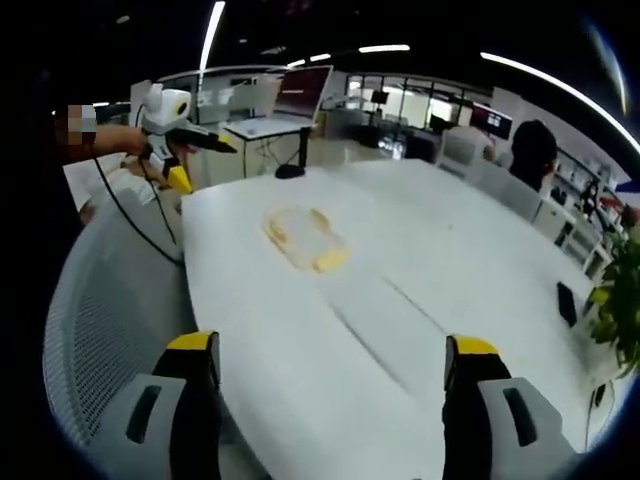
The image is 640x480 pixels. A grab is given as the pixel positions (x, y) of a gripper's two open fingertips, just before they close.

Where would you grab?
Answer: [[266, 230], [288, 249]]

